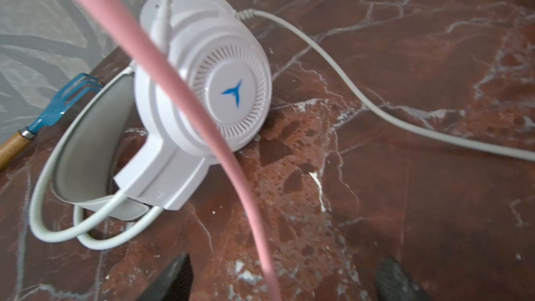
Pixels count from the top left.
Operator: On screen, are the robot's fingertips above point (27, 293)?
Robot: Yes.
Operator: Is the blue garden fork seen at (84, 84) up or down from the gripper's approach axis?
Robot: down
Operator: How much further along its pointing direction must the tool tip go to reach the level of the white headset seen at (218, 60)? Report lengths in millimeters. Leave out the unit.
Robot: 98
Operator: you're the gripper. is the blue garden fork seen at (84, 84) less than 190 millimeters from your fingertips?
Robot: No.
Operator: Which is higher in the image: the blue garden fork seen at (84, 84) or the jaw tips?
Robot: The blue garden fork seen at (84, 84).
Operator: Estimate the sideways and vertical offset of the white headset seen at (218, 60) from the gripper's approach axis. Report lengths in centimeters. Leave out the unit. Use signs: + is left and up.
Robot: (+3.6, +4.4)
